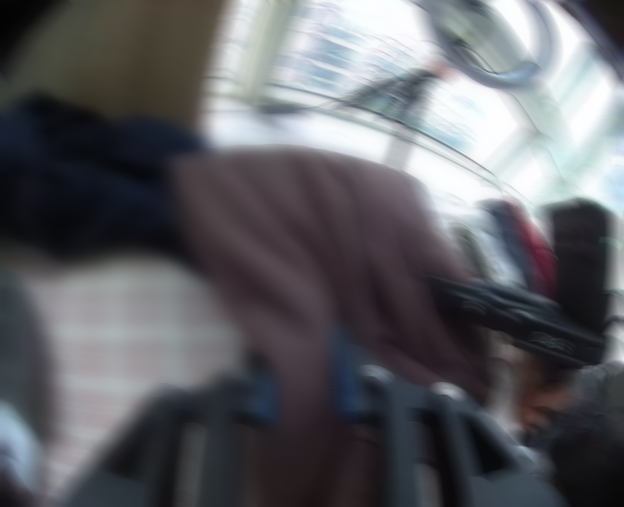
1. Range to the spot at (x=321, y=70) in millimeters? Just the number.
375
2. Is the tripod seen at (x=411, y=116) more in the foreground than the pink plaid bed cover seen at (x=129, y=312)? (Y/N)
N
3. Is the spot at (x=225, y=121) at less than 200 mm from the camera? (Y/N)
N
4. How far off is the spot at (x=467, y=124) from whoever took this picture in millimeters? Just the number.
507
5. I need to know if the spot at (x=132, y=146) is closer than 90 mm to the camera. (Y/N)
N
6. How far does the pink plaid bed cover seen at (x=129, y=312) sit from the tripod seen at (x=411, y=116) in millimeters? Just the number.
455
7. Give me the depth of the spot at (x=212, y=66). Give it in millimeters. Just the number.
215
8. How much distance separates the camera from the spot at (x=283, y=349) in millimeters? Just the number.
92
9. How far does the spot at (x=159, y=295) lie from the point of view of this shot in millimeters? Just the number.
166
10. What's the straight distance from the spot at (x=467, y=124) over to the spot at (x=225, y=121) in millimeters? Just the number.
655
